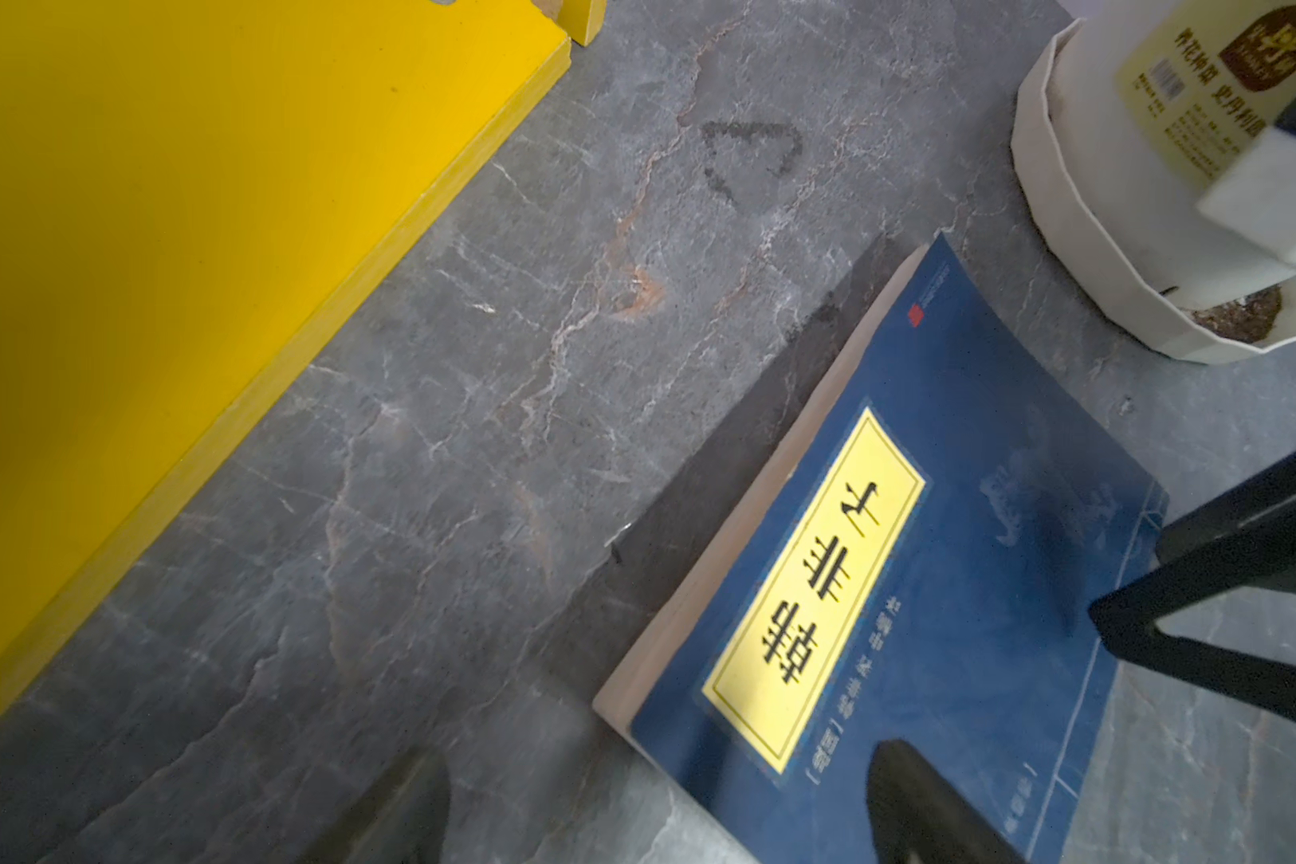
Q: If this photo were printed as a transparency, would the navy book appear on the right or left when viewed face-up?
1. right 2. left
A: 1. right
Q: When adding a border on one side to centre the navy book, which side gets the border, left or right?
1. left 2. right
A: 2. right
